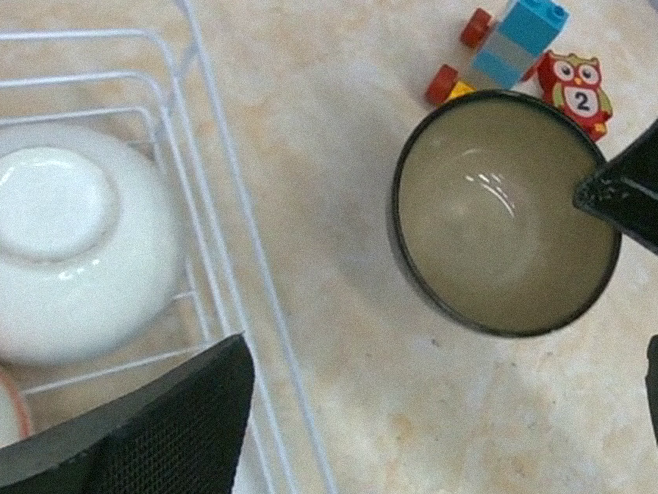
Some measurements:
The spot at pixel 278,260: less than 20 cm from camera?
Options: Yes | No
No
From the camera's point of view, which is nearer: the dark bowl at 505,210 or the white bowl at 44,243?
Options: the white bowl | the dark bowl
the white bowl
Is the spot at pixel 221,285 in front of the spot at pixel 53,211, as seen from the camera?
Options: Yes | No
No
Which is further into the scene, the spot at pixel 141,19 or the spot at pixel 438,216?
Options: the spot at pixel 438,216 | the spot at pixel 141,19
the spot at pixel 141,19
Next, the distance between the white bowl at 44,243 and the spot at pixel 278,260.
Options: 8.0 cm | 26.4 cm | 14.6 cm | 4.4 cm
14.6 cm
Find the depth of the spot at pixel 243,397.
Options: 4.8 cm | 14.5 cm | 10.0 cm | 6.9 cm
14.5 cm
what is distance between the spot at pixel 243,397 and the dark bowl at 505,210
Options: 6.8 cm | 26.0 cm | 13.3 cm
26.0 cm
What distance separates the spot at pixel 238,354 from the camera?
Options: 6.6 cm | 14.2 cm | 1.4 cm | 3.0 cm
14.2 cm
